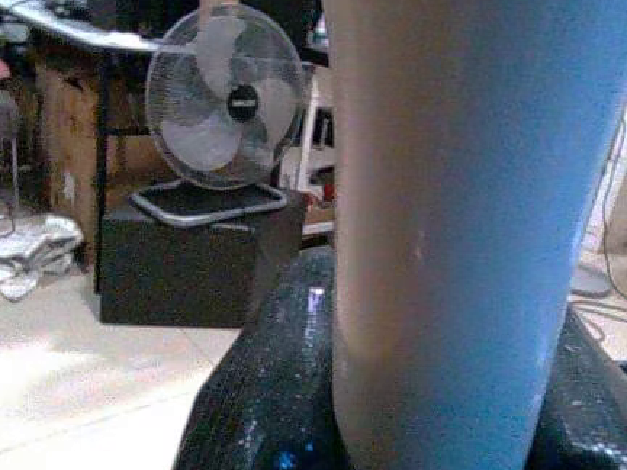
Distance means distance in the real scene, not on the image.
**Distance between the point at 542,440 and the point at 469,64 please
Use a full sentence.**
The distance from the point at 542,440 to the point at 469,64 is 4 centimeters.

**From where this photo was taken, how far away is the point at 575,402? Use a full sentence.**
The camera sees the point at 575,402 at a depth of 6 centimeters.

**How far does the camera sit from the point at 295,311? Tell me briefly.**
The point at 295,311 sits 7 centimeters from the camera.

**What is the distance between the camera and the point at 562,373? Tell me briefly.**
The point at 562,373 sits 6 centimeters from the camera.

**Estimate the distance between the camera and the point at 160,80. Tell me briefly.**
The depth of the point at 160,80 is 127 centimeters.

**I'd like the distance from the camera to the point at 542,440. Tell me briefly.**
The point at 542,440 sits 6 centimeters from the camera.

**quick q: the point at 469,64 under 3.5 centimeters from the cam?**
No

**Estimate depth: the point at 579,76. Use a full sentence.**
The camera is separated from the point at 579,76 by 5 centimeters.

